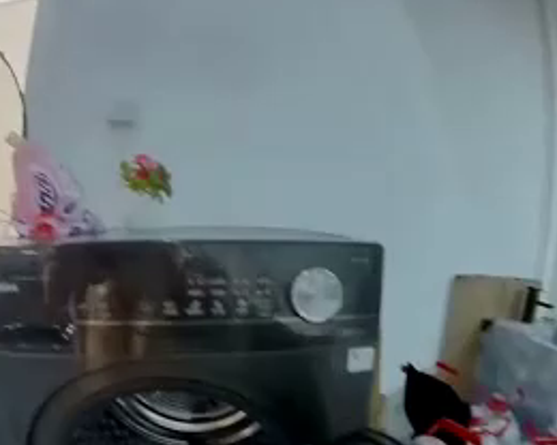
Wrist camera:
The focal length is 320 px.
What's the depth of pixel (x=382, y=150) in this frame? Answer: Somewhere near 46.2 in.
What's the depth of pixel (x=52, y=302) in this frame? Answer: Somewhere near 13.1 in.
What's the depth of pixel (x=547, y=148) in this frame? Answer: Somewhere near 52.6 in.
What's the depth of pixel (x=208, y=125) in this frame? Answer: Somewhere near 41.8 in.
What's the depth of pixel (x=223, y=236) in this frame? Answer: Somewhere near 14.9 in.
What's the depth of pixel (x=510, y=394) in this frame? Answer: Somewhere near 41.1 in.
